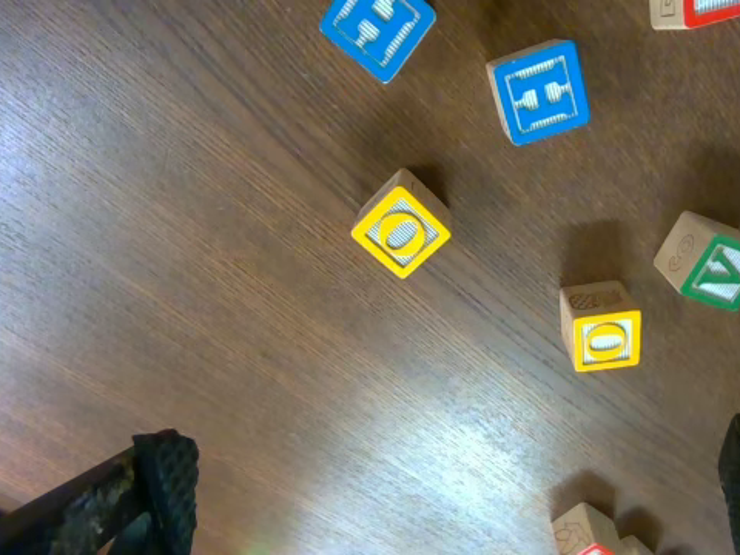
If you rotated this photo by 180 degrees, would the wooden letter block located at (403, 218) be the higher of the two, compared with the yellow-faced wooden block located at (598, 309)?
no

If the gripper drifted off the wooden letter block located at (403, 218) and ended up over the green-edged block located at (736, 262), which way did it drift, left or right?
right

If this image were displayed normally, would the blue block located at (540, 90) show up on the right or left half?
right

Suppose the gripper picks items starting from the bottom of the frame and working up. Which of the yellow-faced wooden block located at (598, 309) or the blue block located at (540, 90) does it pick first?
the yellow-faced wooden block

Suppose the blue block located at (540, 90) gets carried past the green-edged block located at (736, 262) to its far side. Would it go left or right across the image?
right

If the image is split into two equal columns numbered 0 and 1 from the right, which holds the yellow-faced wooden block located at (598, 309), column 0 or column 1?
column 0

